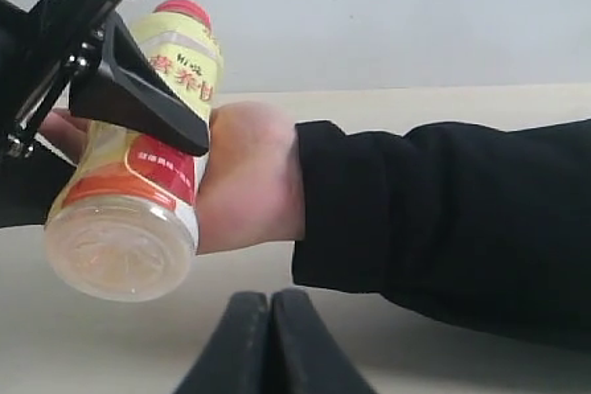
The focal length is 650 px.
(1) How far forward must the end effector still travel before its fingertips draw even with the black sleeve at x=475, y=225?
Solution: 182 mm
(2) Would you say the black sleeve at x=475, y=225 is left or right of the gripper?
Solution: right
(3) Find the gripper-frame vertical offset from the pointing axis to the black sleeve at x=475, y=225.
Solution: down by 67 mm
